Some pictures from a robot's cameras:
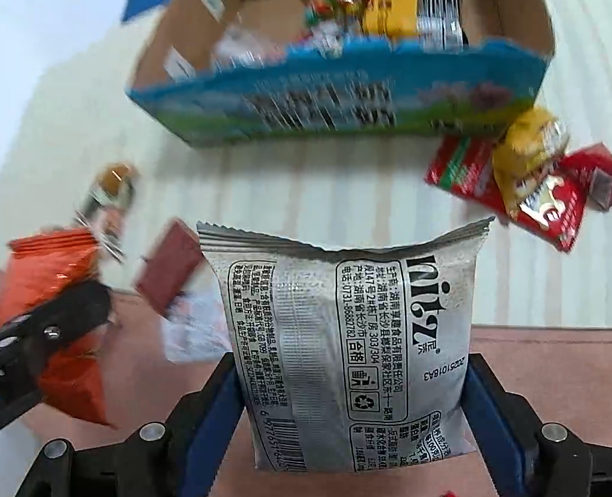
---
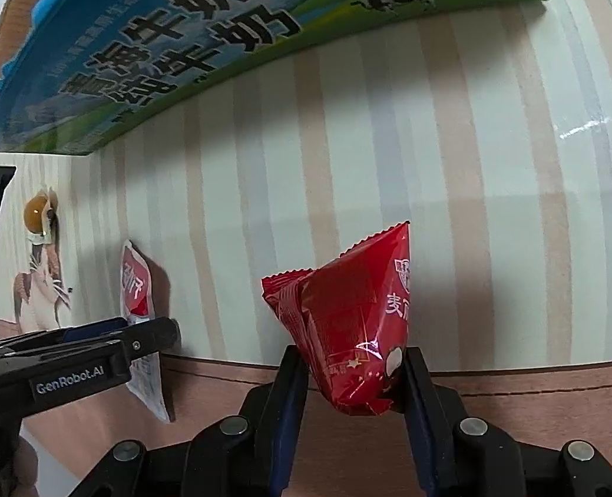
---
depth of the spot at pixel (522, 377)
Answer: 136 millimeters
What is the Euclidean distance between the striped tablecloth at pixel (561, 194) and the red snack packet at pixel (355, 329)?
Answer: 106 millimeters
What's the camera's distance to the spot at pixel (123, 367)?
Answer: 164 millimeters
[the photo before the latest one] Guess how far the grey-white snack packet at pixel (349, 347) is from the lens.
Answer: 95 millimeters
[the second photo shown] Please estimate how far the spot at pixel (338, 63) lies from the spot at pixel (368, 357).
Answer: 141 millimeters
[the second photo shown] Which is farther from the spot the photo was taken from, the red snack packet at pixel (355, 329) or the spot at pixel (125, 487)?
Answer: The red snack packet at pixel (355, 329)
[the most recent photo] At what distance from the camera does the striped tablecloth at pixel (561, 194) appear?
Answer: 123 millimeters
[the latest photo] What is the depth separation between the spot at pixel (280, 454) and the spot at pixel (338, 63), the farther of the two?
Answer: 94 millimeters
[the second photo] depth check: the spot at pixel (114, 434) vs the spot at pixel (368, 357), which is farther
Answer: The spot at pixel (114, 434)
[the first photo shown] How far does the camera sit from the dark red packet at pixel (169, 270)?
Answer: 337 millimeters
